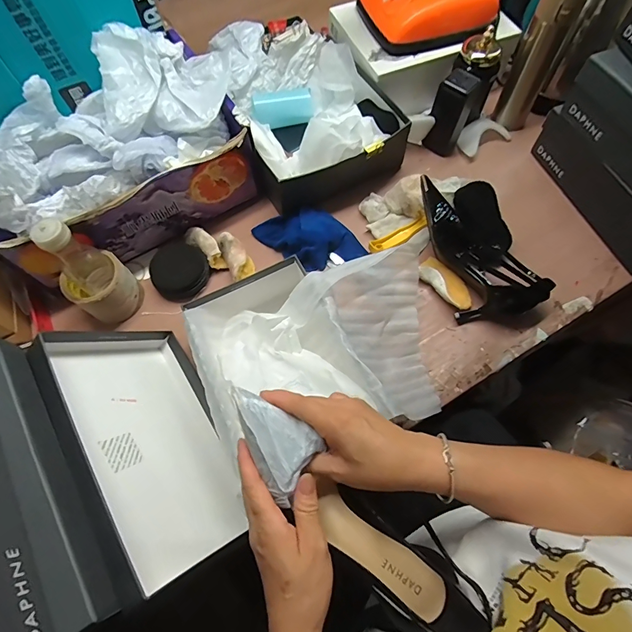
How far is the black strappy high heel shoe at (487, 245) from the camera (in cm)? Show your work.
Edge pixels: (423, 175), (469, 323)
True size parallel to the image plane: about 24.5 cm
Size in pixels = sqrt((469 - 423)^2 + (323 - 175)^2) = 155 px
Focal length: about 380 px
Depth = focal length * true size / size in pixels = 380 * 24.5 / 155 = 60.1 cm
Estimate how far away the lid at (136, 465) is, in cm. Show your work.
Edge pixels: (45, 333), (151, 596)
True size parallel to the image plane: about 34.7 cm
Size in pixels = sqrt((151 - 45)^2 + (596 - 333)^2) = 284 px
Depth = focal length * true size / size in pixels = 380 * 34.7 / 284 = 46.4 cm
